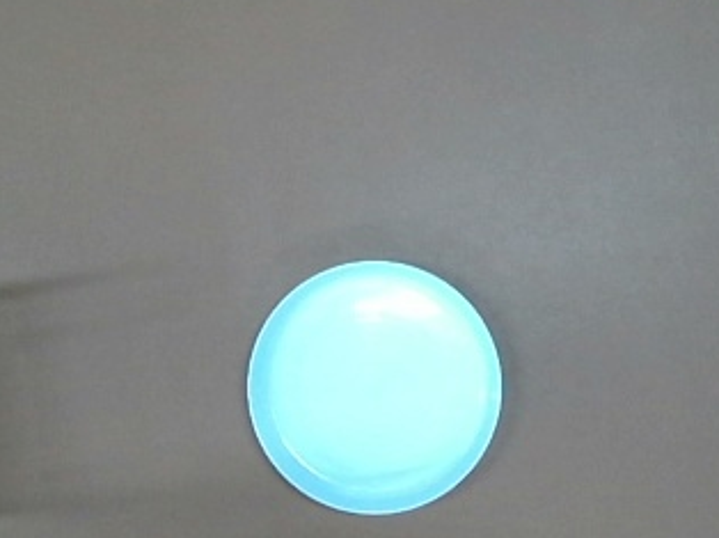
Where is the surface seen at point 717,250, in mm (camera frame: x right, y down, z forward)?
(266, -13, 653)

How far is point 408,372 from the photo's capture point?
0.66 meters

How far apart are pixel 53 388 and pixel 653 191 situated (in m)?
0.47

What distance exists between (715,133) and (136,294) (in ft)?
1.46

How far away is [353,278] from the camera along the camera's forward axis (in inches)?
26.01

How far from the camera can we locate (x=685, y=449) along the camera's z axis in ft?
2.12

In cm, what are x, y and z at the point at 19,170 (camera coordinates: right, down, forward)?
(-25.4, -7.2, 68.2)

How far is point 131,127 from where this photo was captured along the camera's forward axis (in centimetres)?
68.0

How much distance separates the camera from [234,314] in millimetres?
668

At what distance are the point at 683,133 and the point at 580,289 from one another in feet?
0.45

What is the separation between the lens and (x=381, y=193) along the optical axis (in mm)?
668

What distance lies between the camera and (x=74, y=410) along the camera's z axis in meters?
0.67

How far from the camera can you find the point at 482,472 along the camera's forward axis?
0.65 m

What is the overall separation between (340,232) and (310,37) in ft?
0.47

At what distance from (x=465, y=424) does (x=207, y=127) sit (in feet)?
0.96

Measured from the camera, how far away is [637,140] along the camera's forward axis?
2.170 feet

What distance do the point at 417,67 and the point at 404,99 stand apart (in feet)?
0.08

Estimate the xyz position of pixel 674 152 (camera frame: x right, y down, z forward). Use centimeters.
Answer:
(23.2, -8.5, 66.0)
